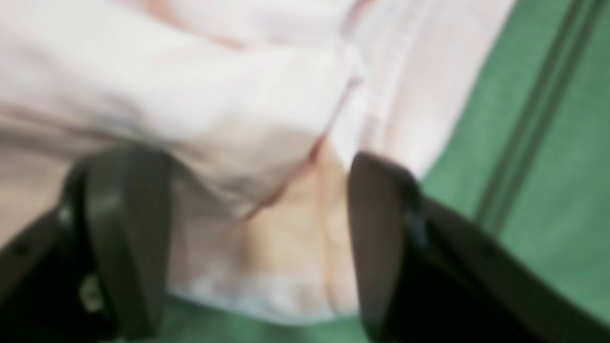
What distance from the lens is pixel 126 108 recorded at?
113mm

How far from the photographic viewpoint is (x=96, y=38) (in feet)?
0.368

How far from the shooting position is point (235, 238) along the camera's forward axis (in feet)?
0.439

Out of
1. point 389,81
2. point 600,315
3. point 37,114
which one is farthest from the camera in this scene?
point 600,315

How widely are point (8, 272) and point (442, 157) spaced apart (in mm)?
140

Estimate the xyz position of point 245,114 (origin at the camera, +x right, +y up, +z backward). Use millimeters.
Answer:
(-16, 15, -120)

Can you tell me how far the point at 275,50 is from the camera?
127mm

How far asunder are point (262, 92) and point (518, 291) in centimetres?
7.8

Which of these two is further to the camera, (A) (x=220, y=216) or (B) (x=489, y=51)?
(B) (x=489, y=51)

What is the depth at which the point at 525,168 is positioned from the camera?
17.6 cm

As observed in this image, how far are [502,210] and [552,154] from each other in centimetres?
2.6

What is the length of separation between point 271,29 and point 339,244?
6.4 centimetres

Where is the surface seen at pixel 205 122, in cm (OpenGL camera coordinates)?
(-2.6, 1.2, -11.7)

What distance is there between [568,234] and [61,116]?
18.6cm

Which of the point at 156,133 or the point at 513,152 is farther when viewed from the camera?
the point at 513,152

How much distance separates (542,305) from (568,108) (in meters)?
0.129

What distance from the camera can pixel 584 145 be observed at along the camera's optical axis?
0.588 ft

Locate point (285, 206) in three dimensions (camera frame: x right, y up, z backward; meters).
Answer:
(-0.006, -0.010, -0.135)

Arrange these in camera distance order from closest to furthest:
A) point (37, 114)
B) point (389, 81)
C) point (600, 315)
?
point (37, 114)
point (389, 81)
point (600, 315)

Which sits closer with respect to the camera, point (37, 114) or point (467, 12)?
point (37, 114)

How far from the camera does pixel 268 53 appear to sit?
0.126 meters

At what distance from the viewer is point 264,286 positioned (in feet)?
0.439

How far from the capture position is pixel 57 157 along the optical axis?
0.387 ft
